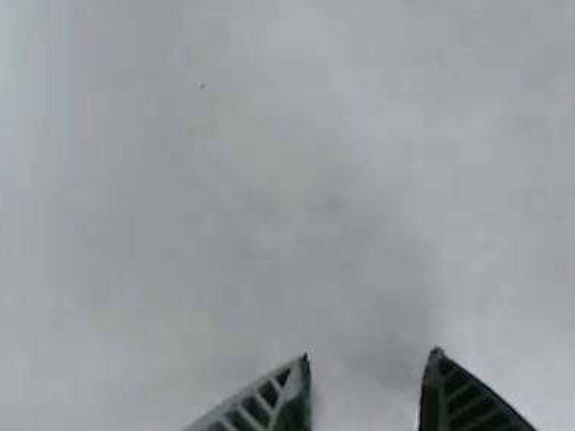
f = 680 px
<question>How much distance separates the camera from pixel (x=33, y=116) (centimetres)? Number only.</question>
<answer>14.8</answer>
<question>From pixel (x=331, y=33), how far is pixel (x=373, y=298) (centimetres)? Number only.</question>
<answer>5.3</answer>
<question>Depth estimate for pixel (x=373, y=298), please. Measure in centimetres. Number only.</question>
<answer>13.3</answer>
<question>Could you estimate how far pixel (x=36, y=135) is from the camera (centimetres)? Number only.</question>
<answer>14.8</answer>
